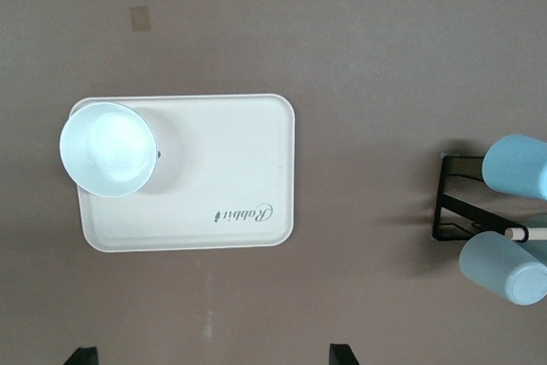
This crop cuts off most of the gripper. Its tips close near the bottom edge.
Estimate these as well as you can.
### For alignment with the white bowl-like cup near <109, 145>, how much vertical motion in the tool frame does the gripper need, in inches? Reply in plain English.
In the end effector's frame, the white bowl-like cup near <109, 145>'s up/down displacement from the approach line is 4.4 inches up.

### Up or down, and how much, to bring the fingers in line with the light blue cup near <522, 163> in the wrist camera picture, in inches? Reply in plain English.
On the wrist cam picture, the light blue cup near <522, 163> is away from where the fingers aim, vertically, by 3.4 inches up.

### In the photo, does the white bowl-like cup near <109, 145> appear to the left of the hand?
Yes

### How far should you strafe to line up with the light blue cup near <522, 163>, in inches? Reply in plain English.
Measured sideways from the fingers, the position of the light blue cup near <522, 163> is 13.1 inches right.

